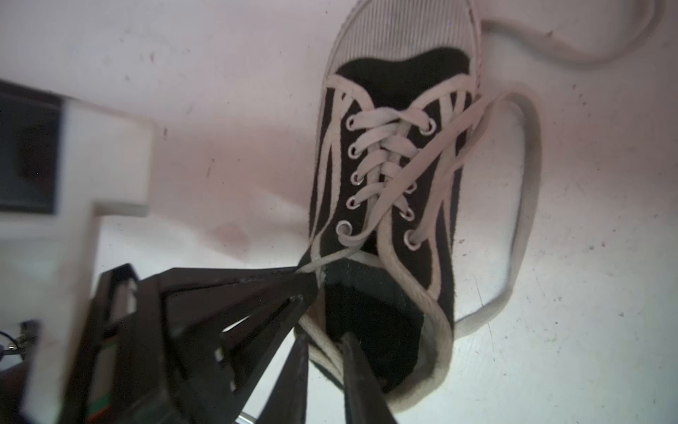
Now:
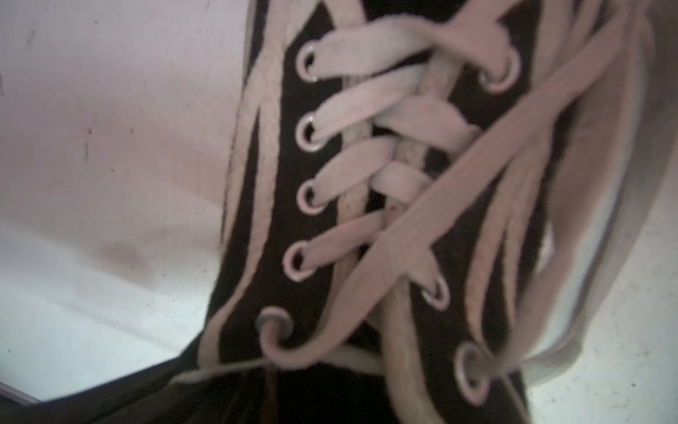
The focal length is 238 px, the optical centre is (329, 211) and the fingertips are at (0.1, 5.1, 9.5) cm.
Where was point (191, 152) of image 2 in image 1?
[272, 171]
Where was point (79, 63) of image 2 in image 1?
[214, 123]
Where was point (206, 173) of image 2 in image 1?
[280, 184]
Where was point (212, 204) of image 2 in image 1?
[282, 202]
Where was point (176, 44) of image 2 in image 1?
[271, 114]
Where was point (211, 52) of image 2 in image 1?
[290, 118]
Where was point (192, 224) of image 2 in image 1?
[268, 215]
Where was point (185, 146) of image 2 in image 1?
[269, 168]
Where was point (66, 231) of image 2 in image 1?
[188, 219]
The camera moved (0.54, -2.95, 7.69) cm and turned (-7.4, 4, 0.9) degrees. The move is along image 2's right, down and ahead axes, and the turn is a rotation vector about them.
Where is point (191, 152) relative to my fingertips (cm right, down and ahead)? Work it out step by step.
In image 1: (272, 171)
Lens distortion: small
With the camera's turn undone = (272, 171) rotated by (7.4, -4, -0.9) degrees = (251, 138)
Disparity in x = 251 - 191 = 60 px
Pixels from centre = 251 - 329 = -78 px
Depth = (focal length * move right - pixels from centre * move ahead) / disparity = (238 * 0.54 - (-78) * 7.69) / 60 = (128.52 - (-599.82)) / 60 = 728.34 / 60 = 12.1 cm
Right of the camera = (x - centre x) * depth / focal length = (191 - 329) * 12.1 / 238 = -7.0 cm
Down from the camera = (y - centre y) * depth / focal length = (152 - 211) * 12.1 / 238 = -3.0 cm
Offset = (right, down, depth) - fingertips = (-7.0, -3.0, 12.1) - (0.1, 5.1, 9.5) = (-7.1, -8.1, 2.6) cm
Would closing now pinch that exact spot? no
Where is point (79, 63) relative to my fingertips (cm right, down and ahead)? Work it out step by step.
In image 1: (214, 123)
Lens distortion: small
With the camera's turn undone = (214, 123) rotated by (7.4, -4, -0.9) degrees = (183, 84)
Disparity in x = 183 - 79 = 104 px
Pixels from centre = 183 - 329 = -146 px
Depth = (focal length * move right - pixels from centre * move ahead) / disparity = (238 * 0.54 - (-146) * 7.69) / 104 = (128.52 - (-1122.74)) / 104 = 1251.26 / 104 = 12.0 cm
Right of the camera: about -12.7 cm
Down from the camera: about -7.0 cm
Offset = (right, down, depth) - fingertips = (-12.7, -7.0, 12.0) - (0.1, 5.1, 9.5) = (-12.8, -12.1, 2.5) cm
Would closing now pinch that exact spot? no
